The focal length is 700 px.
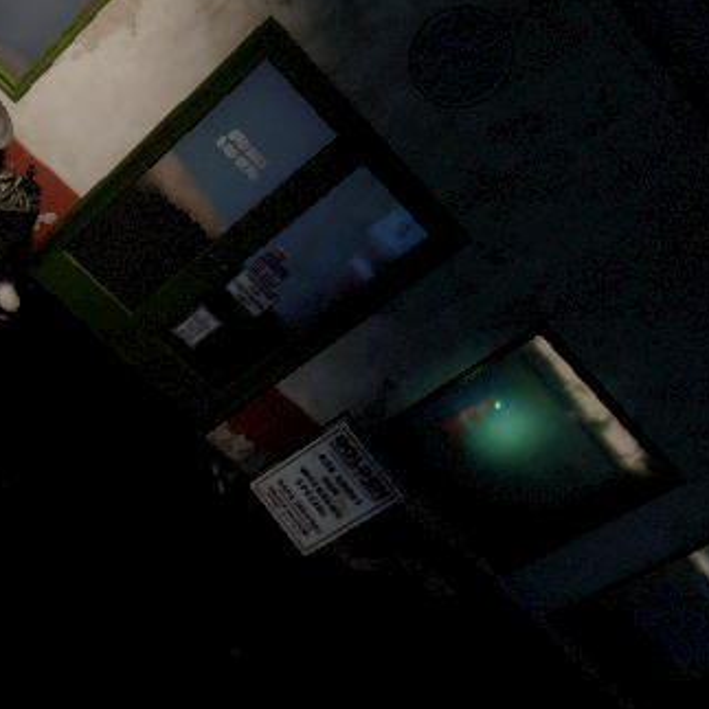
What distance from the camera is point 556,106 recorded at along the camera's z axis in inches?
169

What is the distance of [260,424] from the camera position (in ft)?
18.1

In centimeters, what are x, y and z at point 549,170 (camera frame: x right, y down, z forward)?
(119, -117, 452)

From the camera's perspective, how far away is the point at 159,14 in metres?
3.84

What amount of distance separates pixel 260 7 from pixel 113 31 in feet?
3.04

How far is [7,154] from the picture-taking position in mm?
4250

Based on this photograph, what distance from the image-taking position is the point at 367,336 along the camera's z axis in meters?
5.13

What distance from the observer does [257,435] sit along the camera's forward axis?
18.3 feet

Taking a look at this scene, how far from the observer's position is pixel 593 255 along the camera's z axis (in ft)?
15.9

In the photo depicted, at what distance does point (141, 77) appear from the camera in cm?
404

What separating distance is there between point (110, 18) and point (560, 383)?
3966 mm

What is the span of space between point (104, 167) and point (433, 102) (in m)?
2.16

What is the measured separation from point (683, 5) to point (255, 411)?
12.4ft

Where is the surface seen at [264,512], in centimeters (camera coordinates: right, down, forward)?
(-71, 114, 549)

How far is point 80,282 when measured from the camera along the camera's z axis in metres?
4.87

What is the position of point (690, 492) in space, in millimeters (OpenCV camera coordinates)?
(2376, 932, 5941)
